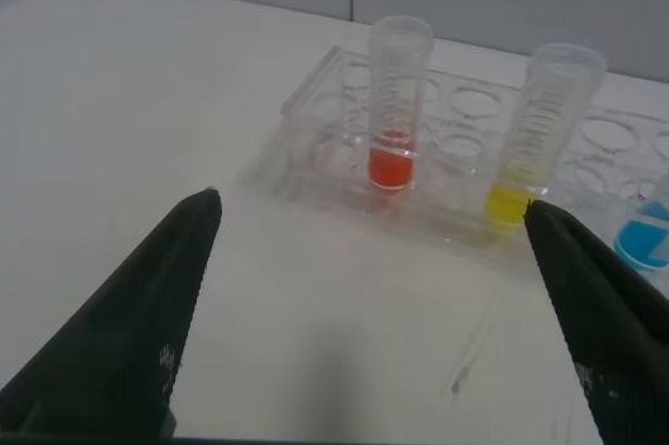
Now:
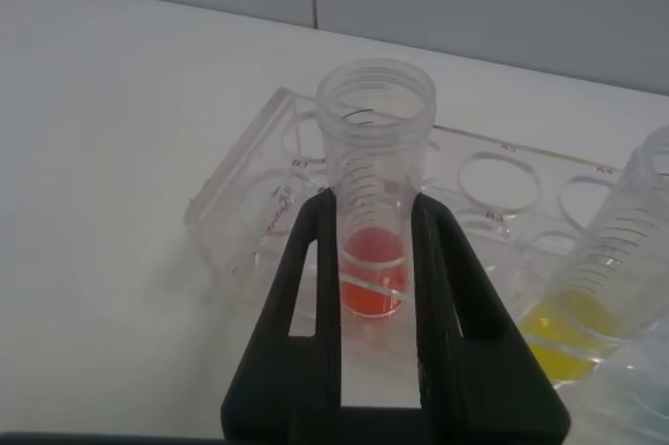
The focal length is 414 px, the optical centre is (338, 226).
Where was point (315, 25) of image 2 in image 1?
[351, 18]
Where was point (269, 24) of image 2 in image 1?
[311, 17]
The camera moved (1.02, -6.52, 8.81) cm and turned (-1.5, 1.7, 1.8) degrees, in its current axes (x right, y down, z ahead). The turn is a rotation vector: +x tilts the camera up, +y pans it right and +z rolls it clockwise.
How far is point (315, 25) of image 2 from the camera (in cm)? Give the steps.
Match in image 1: (351, 18)
Lens distortion: small
With the camera's turn undone = (351, 18) rotated by (1.5, -1.7, -1.8) degrees = (332, 4)
Parallax in y = 4 - 25 = -21 px
Pixels from centre = 4 - 226 = -222 px
Depth = (focal length * move down - pixels from centre * move ahead) / parallax = (414 * (-6.52) - (-222) * 8.81) / (-21) = (-2699.28 - (-1955.82)) / (-21) = -743.46 / (-21) = 35.4 cm
